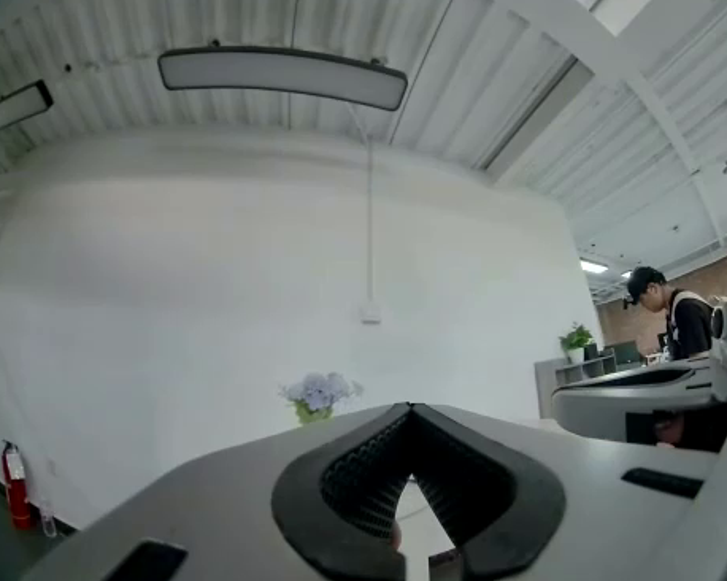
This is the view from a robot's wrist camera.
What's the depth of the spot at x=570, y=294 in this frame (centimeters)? about 149.3 centimeters
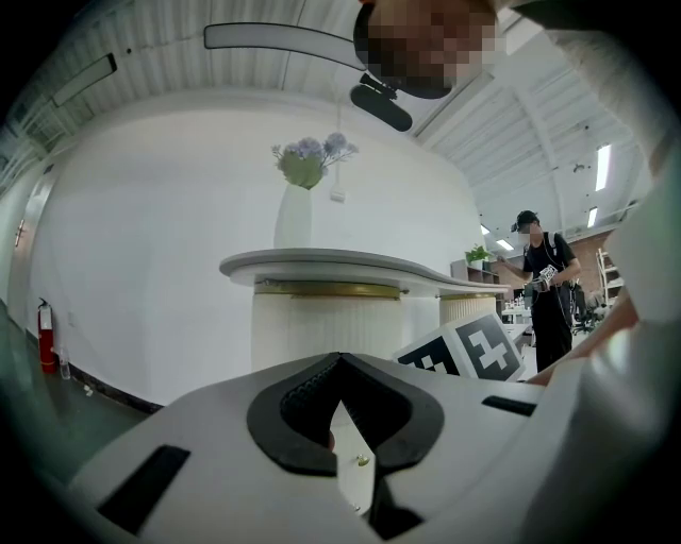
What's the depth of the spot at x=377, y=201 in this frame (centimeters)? about 102.5 centimeters
